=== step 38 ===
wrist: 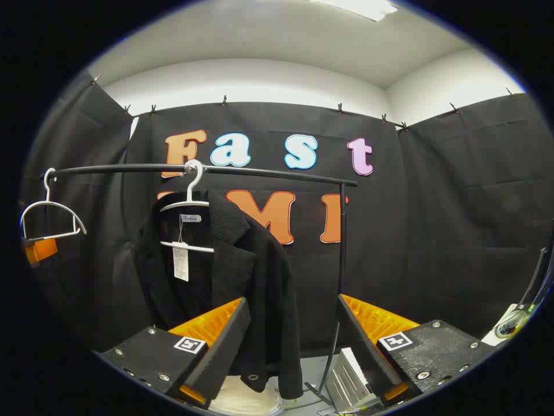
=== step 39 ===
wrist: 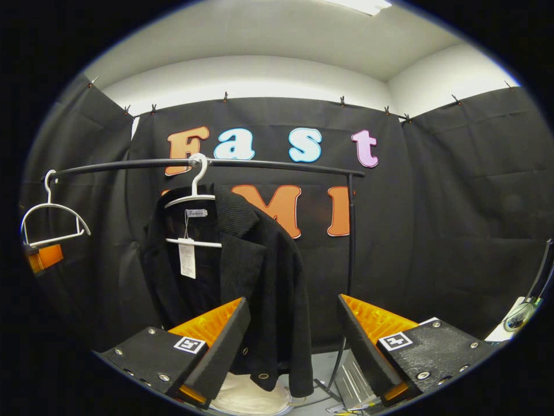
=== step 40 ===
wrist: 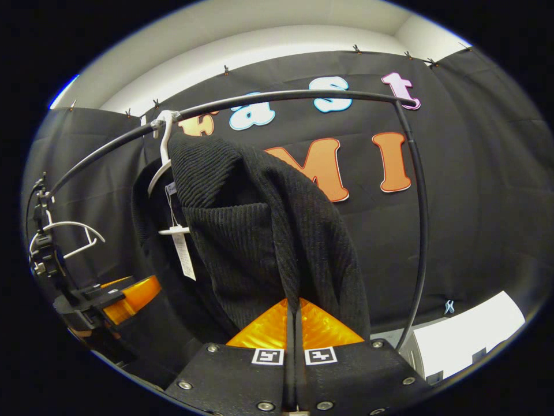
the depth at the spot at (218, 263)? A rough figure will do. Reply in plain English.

It's roughly 16 centimeters from the lens.

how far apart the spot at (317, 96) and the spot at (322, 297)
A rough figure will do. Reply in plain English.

Just about 30 centimeters.

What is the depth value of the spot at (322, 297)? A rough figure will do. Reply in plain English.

The camera is 14 centimeters from the spot at (322, 297).

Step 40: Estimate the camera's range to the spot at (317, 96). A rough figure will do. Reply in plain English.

I'd estimate 23 centimeters.

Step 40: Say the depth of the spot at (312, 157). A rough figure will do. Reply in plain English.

The camera is 81 centimeters from the spot at (312, 157).

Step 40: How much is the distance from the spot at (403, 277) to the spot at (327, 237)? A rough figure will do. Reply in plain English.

Around 111 centimeters, point to point.

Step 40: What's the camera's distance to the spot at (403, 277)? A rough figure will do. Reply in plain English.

The spot at (403, 277) sits about 85 centimeters away.

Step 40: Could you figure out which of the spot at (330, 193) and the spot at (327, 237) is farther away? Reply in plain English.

That would be the spot at (330, 193).

